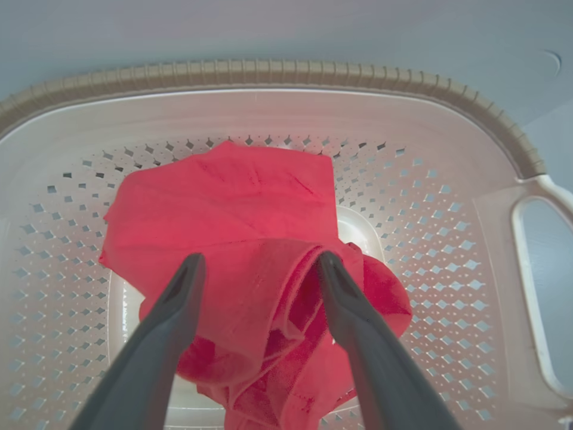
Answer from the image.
Operator: Work out how far point (441, 186) is from the camera's viewpoint. Measure in centimetres.
Robot: 17.4 centimeters
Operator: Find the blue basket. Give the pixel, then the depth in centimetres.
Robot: blue basket not visible
Operator: Locate the basket and estimate the distance from the camera (centimetres).
Robot: (443, 238), 18.2 centimeters
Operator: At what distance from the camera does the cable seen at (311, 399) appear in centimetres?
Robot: no cable visible
